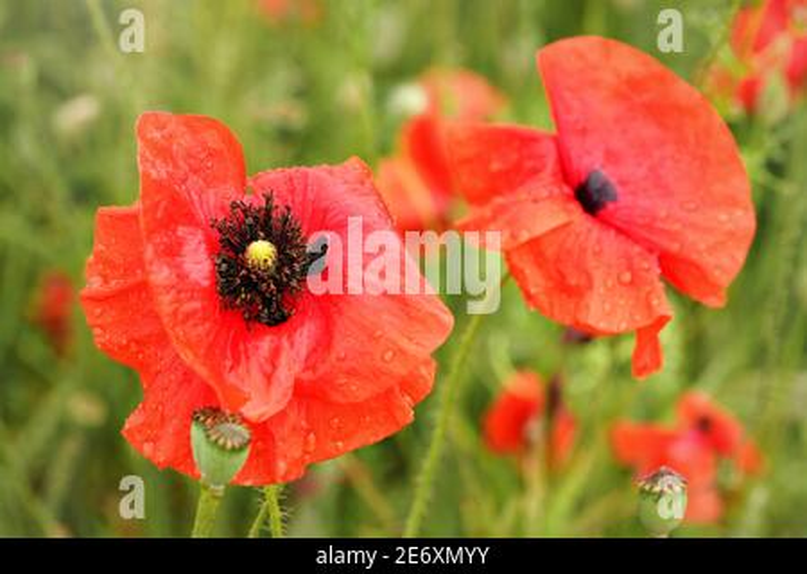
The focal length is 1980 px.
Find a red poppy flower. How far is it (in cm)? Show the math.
Pixel: (250, 304)
Endpoints: (138, 124), (375, 440)
Size in pixels = sqrt((375 - 138)^2 + (440 - 124)^2) = 395 px
Real size: about 7.2 cm
Distance from the camera = focal length * real size / size in pixels = 1980 * 7.2 / 395 = 36.1 cm
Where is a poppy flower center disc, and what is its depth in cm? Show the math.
Pixel: (260, 260)
Endpoints: (264, 196), (264, 323)
Size in pixels = 323 - 196 = 127 px
Real size: about 2.4 cm
Distance from the camera = focal length * real size / size in pixels = 1980 * 2.4 / 127 = 37.4 cm
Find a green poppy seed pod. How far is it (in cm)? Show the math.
Pixel: (219, 445)
Endpoints: (216, 409), (221, 488)
Size in pixels = sqrt((221 - 216)^2 + (488 - 409)^2) = 79 px
Real size: about 1.4 cm
Distance from the camera = focal length * real size / size in pixels = 1980 * 1.4 / 79 = 35.1 cm
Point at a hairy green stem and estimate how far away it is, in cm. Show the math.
Pixel: (440, 429)
Endpoints: (409, 537), (474, 316)
Size in pixels = sqrt((474 - 409)^2 + (537 - 316)^2) = 230 px
Real size: about 4.8 cm
Distance from the camera = focal length * real size / size in pixels = 1980 * 4.8 / 230 = 41.3 cm
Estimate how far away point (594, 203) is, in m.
0.416
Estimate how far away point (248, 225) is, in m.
0.374
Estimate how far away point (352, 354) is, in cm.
36.0
